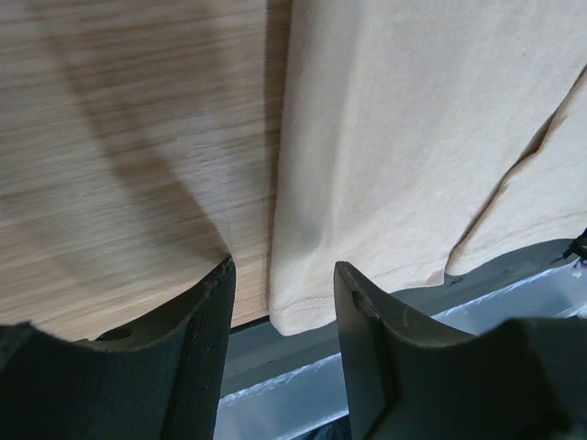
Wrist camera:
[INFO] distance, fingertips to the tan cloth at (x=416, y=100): 7.9 cm.
